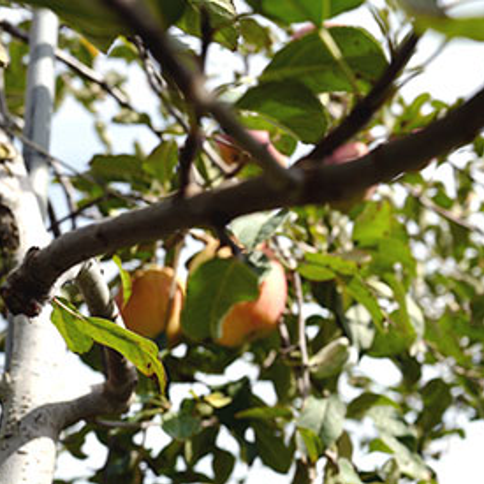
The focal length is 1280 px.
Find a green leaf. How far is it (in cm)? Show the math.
Position in the image: (326, 64)
Opposite edges: (261, 74), (384, 53)
Apparent size = sqrt((384 - 261)^2 + (74 - 53)^2) = 125 px
Physical size: about 6.8 cm
Distance = focal length * physical size / apparent size = 1280 * 6.8 / 125 = 69.6 cm
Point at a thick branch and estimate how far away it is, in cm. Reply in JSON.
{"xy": [263, 194], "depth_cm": 56.9}
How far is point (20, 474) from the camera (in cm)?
96.2
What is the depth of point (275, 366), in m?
1.479
